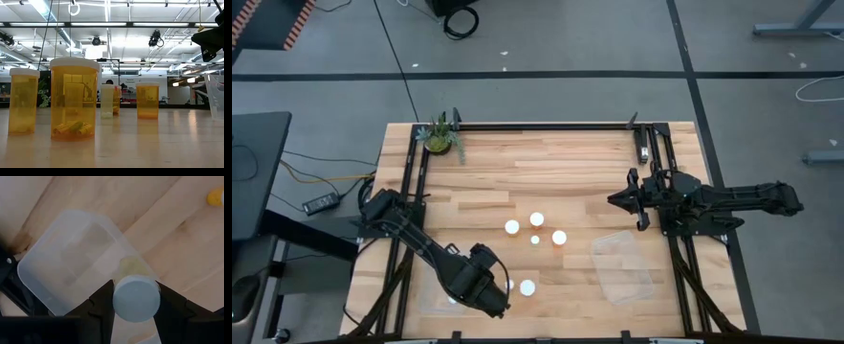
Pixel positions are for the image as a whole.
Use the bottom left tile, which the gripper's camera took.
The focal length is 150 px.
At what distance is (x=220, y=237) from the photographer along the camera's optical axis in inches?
7.92

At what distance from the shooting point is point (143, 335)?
29.2 cm

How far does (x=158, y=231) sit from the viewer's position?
22.1cm

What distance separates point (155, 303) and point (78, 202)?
20.8cm

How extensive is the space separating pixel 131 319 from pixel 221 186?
0.666 feet

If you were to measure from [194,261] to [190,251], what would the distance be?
0.016 m

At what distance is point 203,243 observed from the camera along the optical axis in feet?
0.688

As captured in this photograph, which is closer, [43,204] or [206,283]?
[206,283]

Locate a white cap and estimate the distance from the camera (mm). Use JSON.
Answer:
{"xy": [136, 298], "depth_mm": 78}

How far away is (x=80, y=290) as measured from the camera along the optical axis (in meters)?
0.294

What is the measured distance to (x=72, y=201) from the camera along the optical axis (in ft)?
0.786

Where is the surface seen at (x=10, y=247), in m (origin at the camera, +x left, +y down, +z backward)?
(0.196, -0.024, -0.303)

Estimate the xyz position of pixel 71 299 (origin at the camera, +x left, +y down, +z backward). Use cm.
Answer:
(8.2, 7.9, -30.8)

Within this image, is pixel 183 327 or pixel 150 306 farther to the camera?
pixel 150 306

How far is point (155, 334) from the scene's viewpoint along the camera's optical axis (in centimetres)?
28.4

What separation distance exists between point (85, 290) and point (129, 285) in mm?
226

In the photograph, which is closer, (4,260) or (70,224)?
(70,224)

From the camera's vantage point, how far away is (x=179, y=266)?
0.230 m
